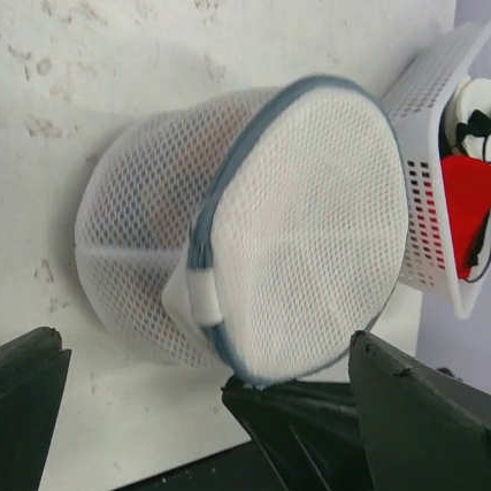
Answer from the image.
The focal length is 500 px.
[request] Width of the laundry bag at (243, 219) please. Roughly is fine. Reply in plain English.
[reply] It measures about 18 cm.
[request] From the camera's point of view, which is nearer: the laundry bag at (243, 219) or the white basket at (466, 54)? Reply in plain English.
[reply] The laundry bag, it seems.
